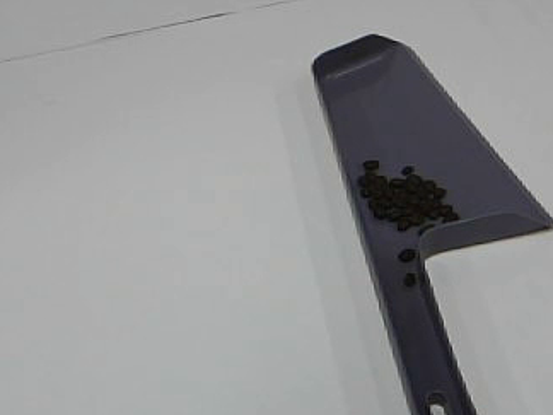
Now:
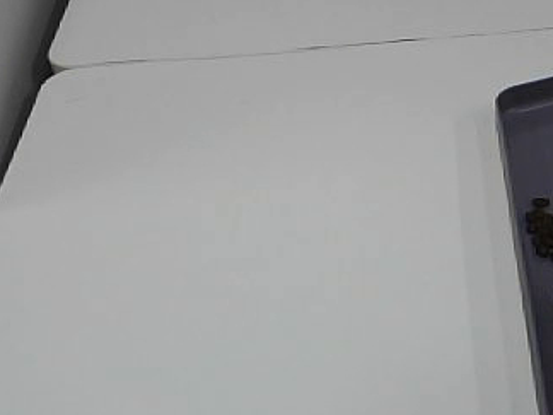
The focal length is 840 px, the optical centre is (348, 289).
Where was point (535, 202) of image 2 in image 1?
[365, 165]
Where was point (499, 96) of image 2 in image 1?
[314, 63]
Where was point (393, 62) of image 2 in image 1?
[202, 41]
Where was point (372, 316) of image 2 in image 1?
[221, 308]
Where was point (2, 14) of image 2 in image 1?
out of view
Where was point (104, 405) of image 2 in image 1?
out of view
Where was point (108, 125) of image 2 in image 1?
out of view
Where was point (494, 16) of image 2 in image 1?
out of view
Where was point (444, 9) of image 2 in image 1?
out of view
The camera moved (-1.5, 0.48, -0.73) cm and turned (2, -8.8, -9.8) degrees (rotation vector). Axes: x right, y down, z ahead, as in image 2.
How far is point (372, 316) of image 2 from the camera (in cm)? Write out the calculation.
In image 1: (221, 308)
Lens distortion: small
Corrected for the turn = (221, 308) rotated by (-2, 8.8, 9.8) degrees = (346, 326)
Shift in x = 346 - 372 = -26 px
Pixels from centre = 346 - 348 = -2 px
Depth = (focal length · move right - pixels from centre · move ahead) / shift = (840 · (-1.5) - (-2) · (-0.73)) / (-26) = (-1260 - 1.46) / (-26) = -1261.46 / (-26) = 48.5 cm
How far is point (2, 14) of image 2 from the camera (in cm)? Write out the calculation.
In image 1: out of view, so can't triangulate
Estimated depth ≈ 65.8 cm
